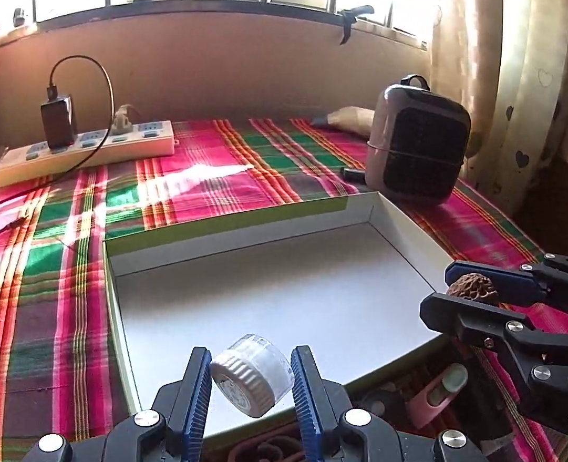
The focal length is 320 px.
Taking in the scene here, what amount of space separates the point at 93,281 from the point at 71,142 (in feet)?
0.81

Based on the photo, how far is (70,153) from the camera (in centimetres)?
32.9

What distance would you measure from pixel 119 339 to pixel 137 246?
7.9cm

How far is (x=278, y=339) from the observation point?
0.19 meters

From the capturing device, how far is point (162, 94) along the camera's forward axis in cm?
51.4

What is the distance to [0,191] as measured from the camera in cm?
29.5

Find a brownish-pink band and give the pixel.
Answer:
(258,461)

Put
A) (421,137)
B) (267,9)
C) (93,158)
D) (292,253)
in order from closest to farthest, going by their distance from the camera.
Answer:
(292,253), (421,137), (93,158), (267,9)

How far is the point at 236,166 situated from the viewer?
377 millimetres

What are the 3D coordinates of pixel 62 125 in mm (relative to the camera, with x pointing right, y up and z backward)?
(-270, 144, -323)

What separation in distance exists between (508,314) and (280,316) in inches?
5.51

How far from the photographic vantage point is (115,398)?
5.56 inches

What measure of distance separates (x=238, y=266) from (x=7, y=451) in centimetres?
20.5

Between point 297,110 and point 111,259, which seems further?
point 297,110

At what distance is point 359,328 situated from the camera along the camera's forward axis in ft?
0.68

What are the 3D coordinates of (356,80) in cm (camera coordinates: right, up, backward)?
(15.7, 31.8, -62.0)

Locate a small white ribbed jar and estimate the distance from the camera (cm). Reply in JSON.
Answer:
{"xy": [252, 375], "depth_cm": 9.5}

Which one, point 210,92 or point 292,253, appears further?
point 210,92

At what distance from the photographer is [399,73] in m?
0.64

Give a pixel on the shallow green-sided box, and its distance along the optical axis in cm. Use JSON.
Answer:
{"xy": [245, 222], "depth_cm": 24.6}
